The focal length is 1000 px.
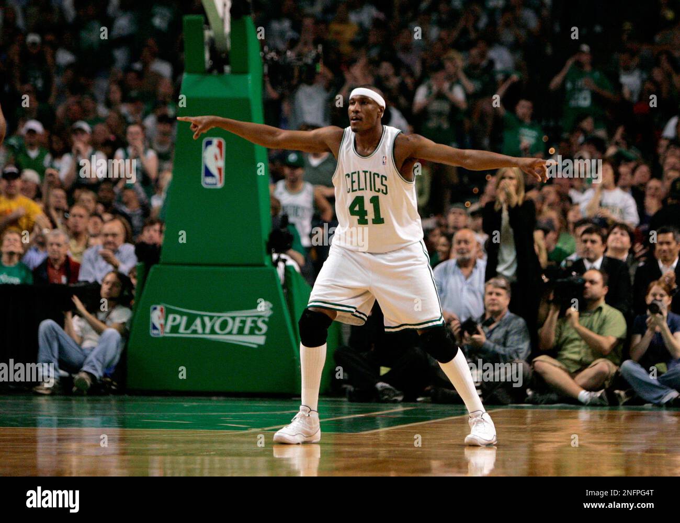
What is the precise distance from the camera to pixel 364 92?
6680mm

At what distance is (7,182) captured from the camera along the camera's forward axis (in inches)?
516

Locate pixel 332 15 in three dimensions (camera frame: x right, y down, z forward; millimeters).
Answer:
(-124, -4312, 17562)

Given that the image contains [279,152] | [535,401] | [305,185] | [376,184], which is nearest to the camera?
[376,184]

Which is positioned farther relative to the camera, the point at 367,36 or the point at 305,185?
the point at 367,36

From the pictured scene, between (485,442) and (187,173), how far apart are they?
5227 mm

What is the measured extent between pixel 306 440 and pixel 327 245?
19.3ft

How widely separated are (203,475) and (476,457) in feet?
5.72

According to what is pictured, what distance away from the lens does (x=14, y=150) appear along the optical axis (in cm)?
1518

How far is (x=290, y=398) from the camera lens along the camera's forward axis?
1045 centimetres

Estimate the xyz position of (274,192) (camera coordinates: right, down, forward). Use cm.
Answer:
(-86, -90, 1314)

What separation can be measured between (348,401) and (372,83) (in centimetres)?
640

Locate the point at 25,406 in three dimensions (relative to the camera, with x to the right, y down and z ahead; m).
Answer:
(-2.86, 1.33, 9.15)

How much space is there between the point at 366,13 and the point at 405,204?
11.2 meters

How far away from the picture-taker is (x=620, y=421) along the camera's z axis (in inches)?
319

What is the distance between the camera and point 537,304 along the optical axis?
1048 cm

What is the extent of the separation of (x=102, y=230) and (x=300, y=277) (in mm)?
2782

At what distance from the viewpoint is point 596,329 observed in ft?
33.4

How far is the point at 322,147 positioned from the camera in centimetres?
688

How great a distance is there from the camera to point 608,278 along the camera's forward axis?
10.7 meters

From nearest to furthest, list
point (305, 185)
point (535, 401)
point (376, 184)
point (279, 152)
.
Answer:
point (376, 184) < point (535, 401) < point (305, 185) < point (279, 152)

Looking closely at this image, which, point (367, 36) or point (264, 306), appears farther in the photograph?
point (367, 36)

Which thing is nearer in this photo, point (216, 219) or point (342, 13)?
point (216, 219)
